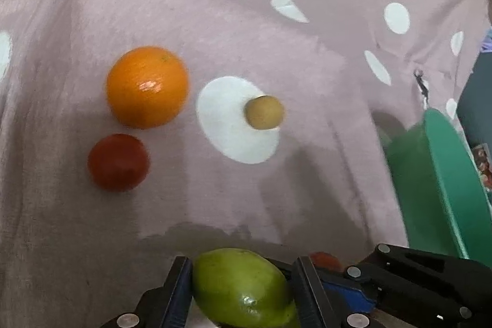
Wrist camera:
Would the small tan fruit @ (264,111) make it through a 0.046 m-wide passage? Answer yes or no.
=> Yes.
Identify the one closer to the camera: the green bowl or the green mango.
=> The green mango is nearer the lens.
Of the small red fruit @ (324,258) and the pink dotted cloth, which one is farther from the camera?
=> That's the small red fruit.
Say the depth of the small tan fruit @ (264,111).
=> That's 0.203 m.
